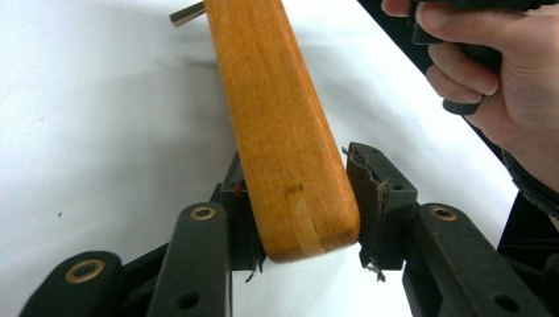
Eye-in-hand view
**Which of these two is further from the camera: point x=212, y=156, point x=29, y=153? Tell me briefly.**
When point x=212, y=156 and point x=29, y=153 are compared by camera distance, the farther is point x=212, y=156.

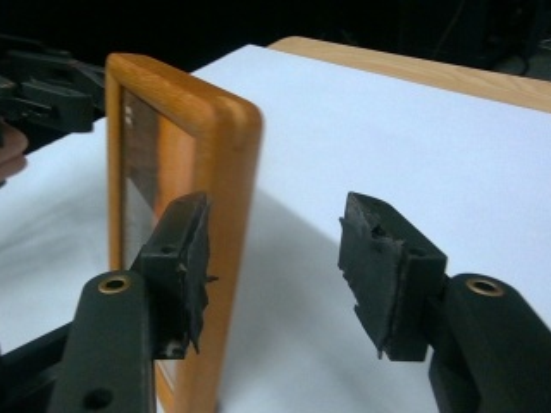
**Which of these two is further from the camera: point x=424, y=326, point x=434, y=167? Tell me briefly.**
When point x=424, y=326 and point x=434, y=167 are compared by camera distance, the farther is point x=434, y=167.

